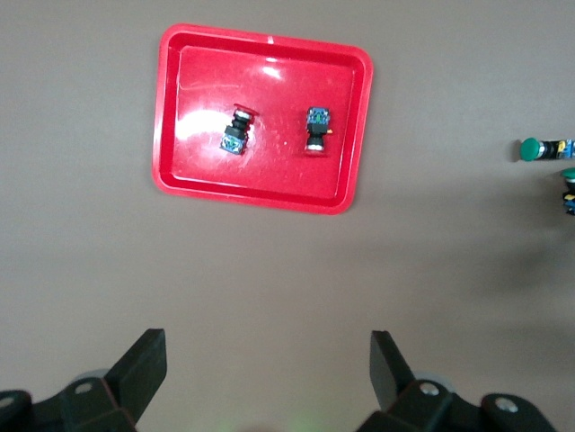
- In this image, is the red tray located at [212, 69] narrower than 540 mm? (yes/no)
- yes
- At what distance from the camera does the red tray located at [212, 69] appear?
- 56.5 cm from the camera.
